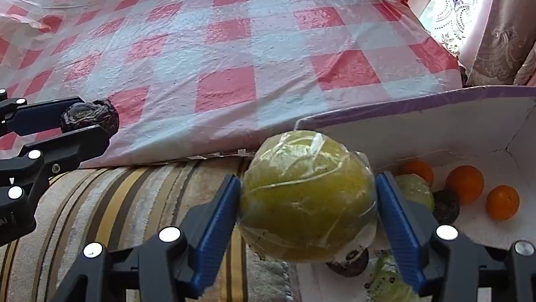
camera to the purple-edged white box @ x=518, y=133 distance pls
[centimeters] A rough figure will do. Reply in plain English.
Along the camera's viewing axis, the purple-edged white box @ x=518, y=133 is 29 centimeters out.
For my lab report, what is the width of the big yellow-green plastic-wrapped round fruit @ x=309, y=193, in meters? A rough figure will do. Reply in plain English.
To fit around the big yellow-green plastic-wrapped round fruit @ x=309, y=193, the fingers should spread 0.05 meters.
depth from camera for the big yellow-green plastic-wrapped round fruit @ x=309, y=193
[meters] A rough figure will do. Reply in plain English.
The big yellow-green plastic-wrapped round fruit @ x=309, y=193 sits 0.10 meters from the camera.
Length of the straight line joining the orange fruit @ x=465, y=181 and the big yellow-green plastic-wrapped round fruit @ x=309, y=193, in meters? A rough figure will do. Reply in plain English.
The direct distance between the orange fruit @ x=465, y=181 and the big yellow-green plastic-wrapped round fruit @ x=309, y=193 works out to 0.24 meters.
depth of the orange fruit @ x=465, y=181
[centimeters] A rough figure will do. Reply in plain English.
Along the camera's viewing axis, the orange fruit @ x=465, y=181 is 26 centimeters out.
